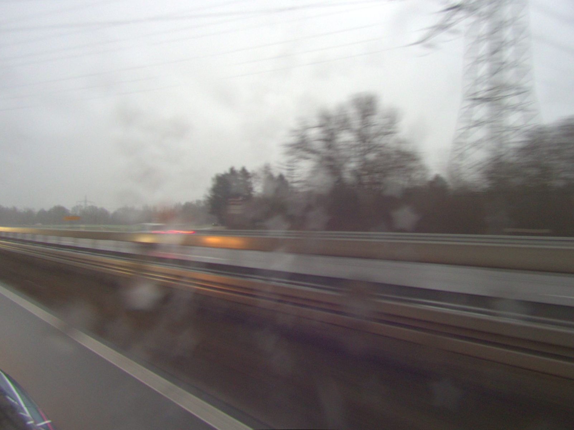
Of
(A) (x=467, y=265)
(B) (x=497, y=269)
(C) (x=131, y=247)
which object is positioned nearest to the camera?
(B) (x=497, y=269)

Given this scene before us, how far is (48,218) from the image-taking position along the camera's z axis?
4533cm

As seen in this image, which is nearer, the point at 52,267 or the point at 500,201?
the point at 52,267

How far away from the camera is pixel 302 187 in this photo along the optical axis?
42.0 meters

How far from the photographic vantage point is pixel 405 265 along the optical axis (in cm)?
314

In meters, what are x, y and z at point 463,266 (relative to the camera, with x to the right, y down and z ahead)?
(1.44, 0.41, 2.87)

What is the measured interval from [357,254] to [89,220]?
51.5 m

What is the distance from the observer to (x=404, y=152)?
132 feet

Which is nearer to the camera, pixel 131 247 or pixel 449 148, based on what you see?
pixel 131 247

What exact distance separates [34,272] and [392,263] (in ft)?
34.6

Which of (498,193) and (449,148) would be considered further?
(449,148)

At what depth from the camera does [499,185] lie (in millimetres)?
24710

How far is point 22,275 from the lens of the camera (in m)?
9.69

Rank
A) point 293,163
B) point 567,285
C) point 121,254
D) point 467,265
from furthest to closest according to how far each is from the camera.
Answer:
point 293,163, point 121,254, point 467,265, point 567,285

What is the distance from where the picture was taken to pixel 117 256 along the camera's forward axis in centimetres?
856

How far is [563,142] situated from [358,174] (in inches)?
955

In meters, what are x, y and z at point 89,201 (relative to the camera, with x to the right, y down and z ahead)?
(-25.67, -1.75, 47.50)

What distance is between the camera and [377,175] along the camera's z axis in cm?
3662

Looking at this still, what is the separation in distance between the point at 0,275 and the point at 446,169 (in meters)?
63.5

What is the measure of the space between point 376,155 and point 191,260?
2864 centimetres

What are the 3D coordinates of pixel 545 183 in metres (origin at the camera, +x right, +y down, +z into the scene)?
(16.73, -1.97, 22.58)

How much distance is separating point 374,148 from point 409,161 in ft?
19.4

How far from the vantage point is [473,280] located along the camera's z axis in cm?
283
